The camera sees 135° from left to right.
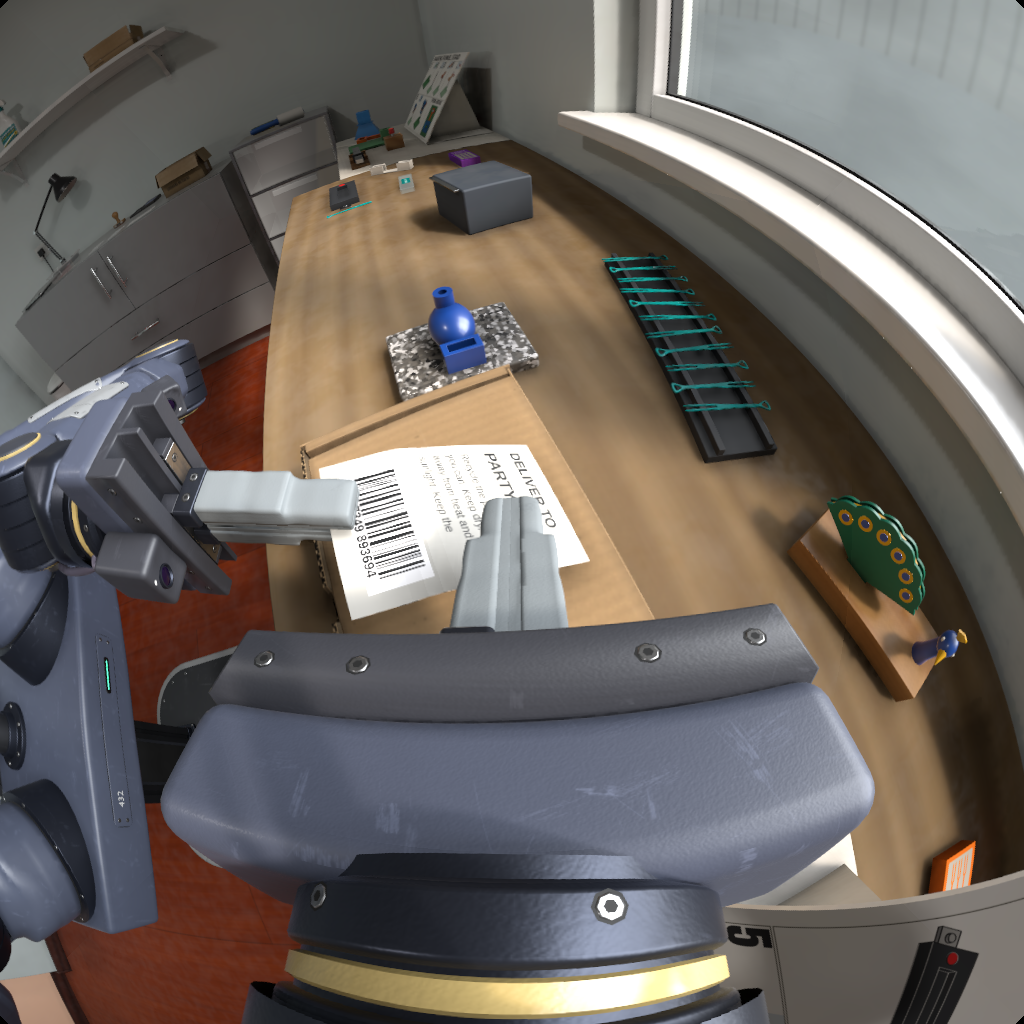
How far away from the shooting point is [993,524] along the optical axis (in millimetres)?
212

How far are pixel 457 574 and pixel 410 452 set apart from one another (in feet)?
0.220

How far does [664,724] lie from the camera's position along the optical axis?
0.054 m

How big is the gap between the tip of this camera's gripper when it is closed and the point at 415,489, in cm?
5.2

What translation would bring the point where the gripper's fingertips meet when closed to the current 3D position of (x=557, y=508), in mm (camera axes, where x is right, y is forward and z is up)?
(23, 55, 5)

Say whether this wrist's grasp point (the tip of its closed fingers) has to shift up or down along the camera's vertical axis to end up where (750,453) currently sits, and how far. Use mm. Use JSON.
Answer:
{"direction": "up", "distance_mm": 52}

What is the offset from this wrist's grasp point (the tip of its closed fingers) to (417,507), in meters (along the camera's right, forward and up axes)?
(-0.041, 0.020, 0.005)

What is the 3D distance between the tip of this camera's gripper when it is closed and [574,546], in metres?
0.054

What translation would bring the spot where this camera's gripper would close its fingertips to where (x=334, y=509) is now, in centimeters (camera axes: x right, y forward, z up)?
(-7.2, 0.1, 0.4)

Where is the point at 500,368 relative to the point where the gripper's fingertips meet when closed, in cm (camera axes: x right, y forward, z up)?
(-0.8, 12.5, 10.2)

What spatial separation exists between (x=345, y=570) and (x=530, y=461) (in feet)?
0.377

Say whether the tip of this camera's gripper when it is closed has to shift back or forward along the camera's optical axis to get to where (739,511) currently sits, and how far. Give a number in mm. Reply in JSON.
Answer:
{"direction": "forward", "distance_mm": 141}

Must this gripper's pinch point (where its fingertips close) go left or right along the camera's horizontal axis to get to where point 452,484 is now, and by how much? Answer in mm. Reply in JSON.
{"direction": "left", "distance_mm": 28}

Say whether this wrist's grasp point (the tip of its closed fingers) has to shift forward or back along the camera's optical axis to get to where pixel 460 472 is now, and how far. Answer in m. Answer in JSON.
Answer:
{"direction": "forward", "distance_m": 0.042}

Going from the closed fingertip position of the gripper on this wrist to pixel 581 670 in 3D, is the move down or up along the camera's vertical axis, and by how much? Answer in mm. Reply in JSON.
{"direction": "down", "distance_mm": 23}

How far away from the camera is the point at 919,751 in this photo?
0.194 m

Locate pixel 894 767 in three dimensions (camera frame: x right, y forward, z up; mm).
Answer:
(289, 194, -193)

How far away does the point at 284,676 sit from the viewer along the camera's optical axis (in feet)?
0.221

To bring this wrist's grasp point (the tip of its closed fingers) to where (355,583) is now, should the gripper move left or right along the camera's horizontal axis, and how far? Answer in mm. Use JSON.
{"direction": "left", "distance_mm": 62}

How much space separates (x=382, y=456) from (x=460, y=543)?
2.26 inches
